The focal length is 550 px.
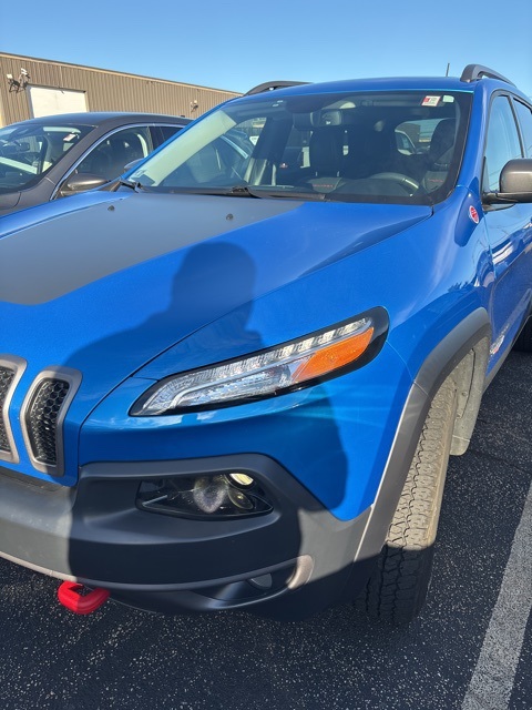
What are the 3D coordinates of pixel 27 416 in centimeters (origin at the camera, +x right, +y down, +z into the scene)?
(-56, 14, 129)

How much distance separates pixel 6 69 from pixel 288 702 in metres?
23.5

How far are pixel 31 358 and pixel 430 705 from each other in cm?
144

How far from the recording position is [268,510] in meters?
1.26

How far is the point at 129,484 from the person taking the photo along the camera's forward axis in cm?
125

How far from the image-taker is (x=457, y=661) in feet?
5.53

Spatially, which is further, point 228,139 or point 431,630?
point 228,139

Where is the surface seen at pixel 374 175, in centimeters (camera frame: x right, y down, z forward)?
(44, -74, 225)

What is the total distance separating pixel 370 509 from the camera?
54.5 inches

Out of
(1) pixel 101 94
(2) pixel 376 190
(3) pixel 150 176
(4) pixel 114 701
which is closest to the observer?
(4) pixel 114 701

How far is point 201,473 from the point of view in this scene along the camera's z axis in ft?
3.94

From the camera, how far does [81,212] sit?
221 centimetres

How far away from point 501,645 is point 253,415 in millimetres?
1213

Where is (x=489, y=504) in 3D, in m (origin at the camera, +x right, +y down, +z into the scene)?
(1.00, 0.67, 2.45)

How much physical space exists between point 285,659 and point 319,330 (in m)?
1.08

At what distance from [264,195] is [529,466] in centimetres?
187

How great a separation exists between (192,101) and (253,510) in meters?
29.7

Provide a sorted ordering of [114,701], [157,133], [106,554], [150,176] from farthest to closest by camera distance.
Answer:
[157,133] > [150,176] > [114,701] > [106,554]

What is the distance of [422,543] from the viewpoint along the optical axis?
1657mm

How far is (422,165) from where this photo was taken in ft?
7.16

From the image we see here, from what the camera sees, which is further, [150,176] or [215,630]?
[150,176]

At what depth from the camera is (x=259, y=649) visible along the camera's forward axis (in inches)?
68.4

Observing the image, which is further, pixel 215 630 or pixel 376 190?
pixel 376 190
